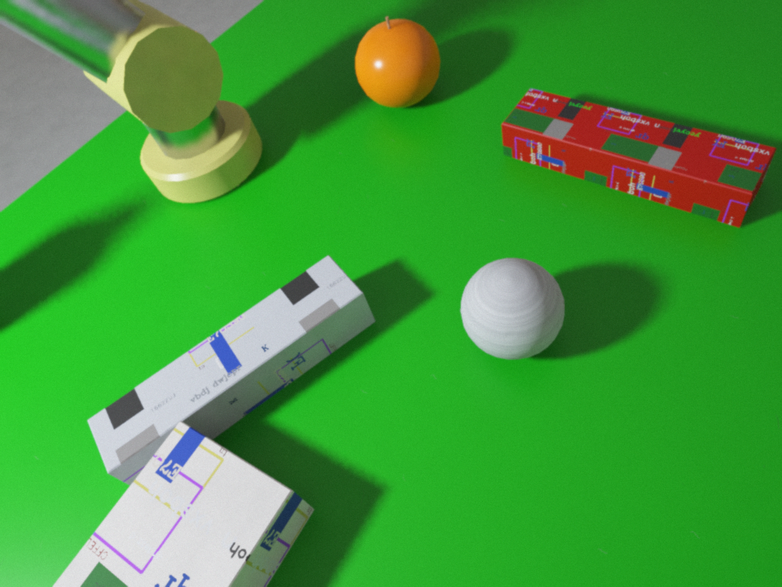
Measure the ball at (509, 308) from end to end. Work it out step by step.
Physical size ≈ 6.0 cm
Opposite edges: (461, 308), (564, 308)
Size in pixels = 564 - 461 = 103 px
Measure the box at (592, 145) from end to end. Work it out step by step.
Physical size ≈ 18.1 cm
Opposite edges: (502, 123), (758, 188)
Size in pixels = √((758 - 502)² + (188 - 123)²) = 264 px
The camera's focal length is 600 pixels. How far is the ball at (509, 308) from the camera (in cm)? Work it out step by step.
Depth = focal length · physical size / size in pixels = 600 · 6.0 / 103 = 35.0 cm
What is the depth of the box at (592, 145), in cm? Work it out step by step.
Depth = focal length · physical size / size in pixels = 600 · 18.1 / 264 = 41.1 cm
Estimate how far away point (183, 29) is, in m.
0.438
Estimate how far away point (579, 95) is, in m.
0.511
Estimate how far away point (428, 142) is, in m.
0.518
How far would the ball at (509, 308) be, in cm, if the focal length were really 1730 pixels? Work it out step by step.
Depth = focal length · physical size / size in pixels = 1730 · 6.0 / 103 = 100.8 cm
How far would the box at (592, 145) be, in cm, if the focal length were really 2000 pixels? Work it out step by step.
Depth = focal length · physical size / size in pixels = 2000 · 18.1 / 264 = 137.1 cm
